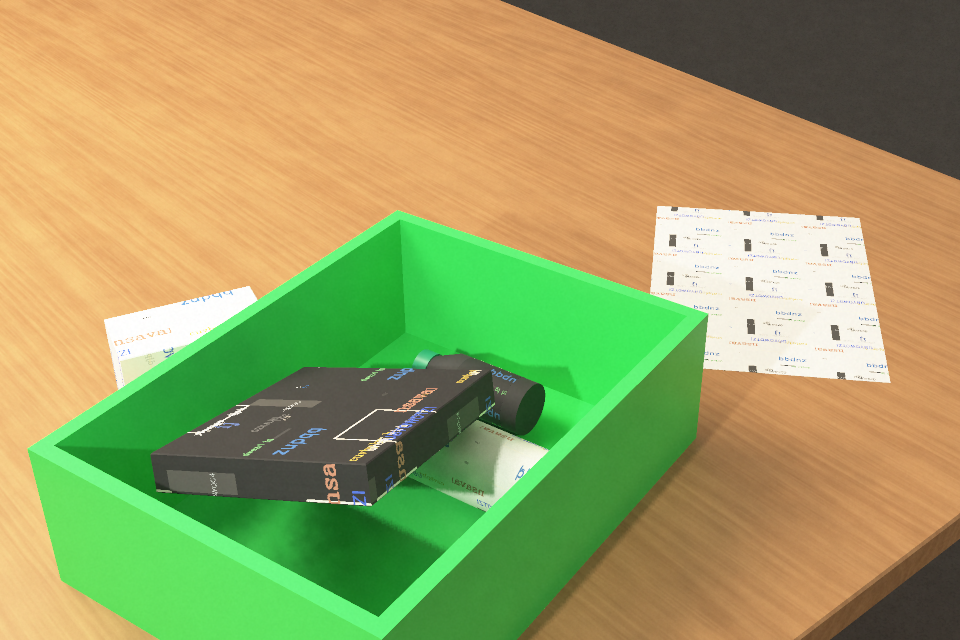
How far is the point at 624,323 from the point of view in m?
1.032

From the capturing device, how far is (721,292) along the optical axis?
1246mm

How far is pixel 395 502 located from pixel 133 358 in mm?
242

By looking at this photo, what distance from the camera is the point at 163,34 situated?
183.8 cm

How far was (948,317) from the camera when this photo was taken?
120.5 cm

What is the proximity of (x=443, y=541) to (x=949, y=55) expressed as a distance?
324.9 centimetres

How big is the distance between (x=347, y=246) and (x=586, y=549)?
0.330m

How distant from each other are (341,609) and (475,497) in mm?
230

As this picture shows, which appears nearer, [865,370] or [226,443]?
[226,443]

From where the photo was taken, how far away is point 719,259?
1298 mm

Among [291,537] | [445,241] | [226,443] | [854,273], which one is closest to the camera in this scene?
[226,443]

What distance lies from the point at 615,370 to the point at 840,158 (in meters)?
0.565

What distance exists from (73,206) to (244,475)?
68.1 cm

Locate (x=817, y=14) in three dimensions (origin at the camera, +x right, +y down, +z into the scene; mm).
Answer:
(1046, -946, 4045)

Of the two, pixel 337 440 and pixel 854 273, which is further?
pixel 854 273

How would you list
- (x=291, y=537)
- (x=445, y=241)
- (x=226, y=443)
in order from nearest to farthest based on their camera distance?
(x=226, y=443), (x=291, y=537), (x=445, y=241)

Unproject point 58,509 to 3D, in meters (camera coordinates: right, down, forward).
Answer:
(-0.284, 0.128, 0.881)

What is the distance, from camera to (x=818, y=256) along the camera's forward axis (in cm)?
130.1

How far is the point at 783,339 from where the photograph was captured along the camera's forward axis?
1178 mm

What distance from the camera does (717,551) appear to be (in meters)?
0.949

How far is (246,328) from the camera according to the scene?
99.9cm

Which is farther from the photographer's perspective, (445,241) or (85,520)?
(445,241)

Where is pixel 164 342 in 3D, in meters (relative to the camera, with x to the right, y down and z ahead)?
(-0.255, 0.018, 1.054)
